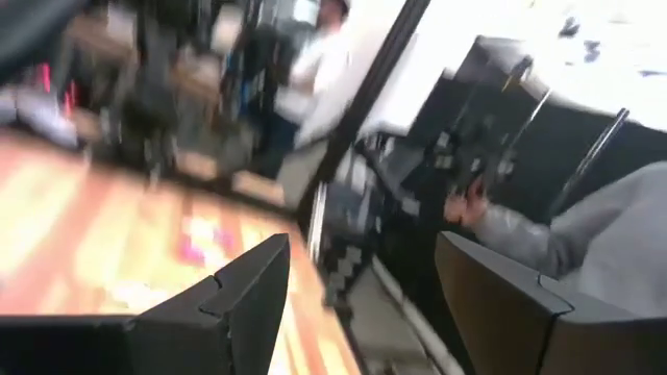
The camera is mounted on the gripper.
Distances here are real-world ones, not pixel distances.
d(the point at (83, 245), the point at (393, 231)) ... 650 millimetres.
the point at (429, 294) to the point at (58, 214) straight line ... 2381 millimetres.
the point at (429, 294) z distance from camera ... 2446 millimetres.
